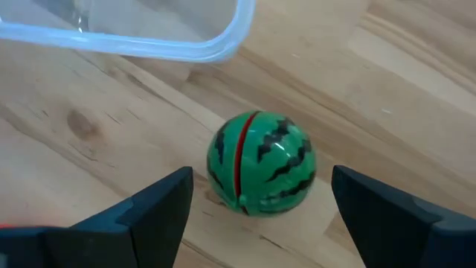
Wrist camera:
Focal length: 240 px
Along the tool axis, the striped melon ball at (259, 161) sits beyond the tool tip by 1.0 cm.
